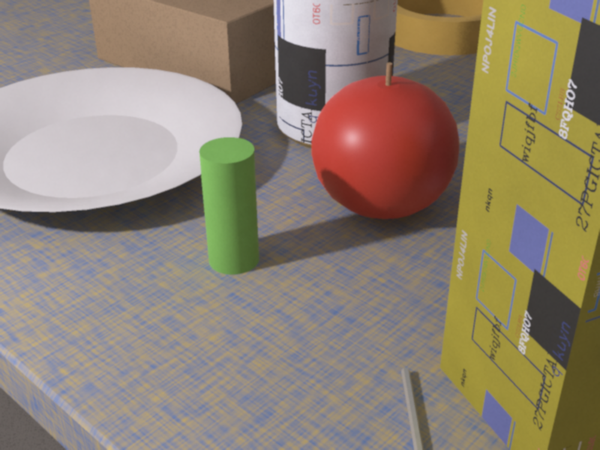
Q1. I'm checking: the plate seen at [105, 136] further than 100 cm from the camera? Return a boolean.
A1. false

Q2. I'm wondering how far the spot at pixel [61, 148] is from the cylinder seen at [230, 204].
A2. 16 cm

Q3. What's the camera-distance offset of the cylinder seen at [230, 204] beyond the spot at pixel [524, 409]?
A3. 8 cm

Q4. How far are the plate seen at [105, 136] and the spot at pixel [524, 409] from each other?
A4. 29 cm

Q5. Please determine how far apart the spot at pixel [503, 97] and the spot at pixel [461, 388] are.
A5. 12 cm

